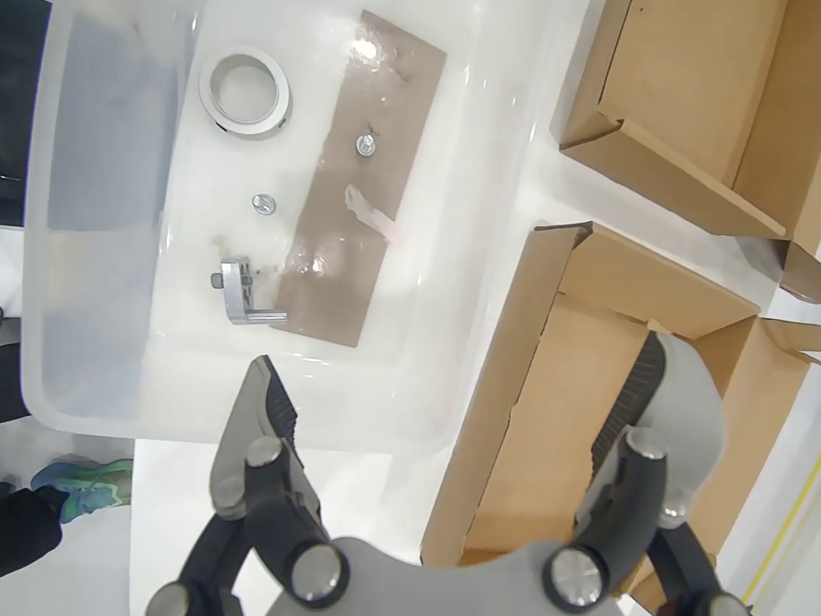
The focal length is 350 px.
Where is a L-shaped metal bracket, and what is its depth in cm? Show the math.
Pixel: (241, 304)
Edge pixels: (220, 263), (263, 324)
Size in the image = sqrt((263 - 220)^2 + (324 - 263)^2) = 75 px
Actual size: about 4.4 cm
Depth = focal length * actual size / size in the image = 350 * 4.4 / 75 = 20.5 cm
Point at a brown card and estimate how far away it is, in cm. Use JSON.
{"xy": [393, 83], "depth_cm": 22.7}
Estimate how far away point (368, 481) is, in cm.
30.0
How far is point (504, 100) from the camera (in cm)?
25.4
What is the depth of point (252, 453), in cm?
8.3
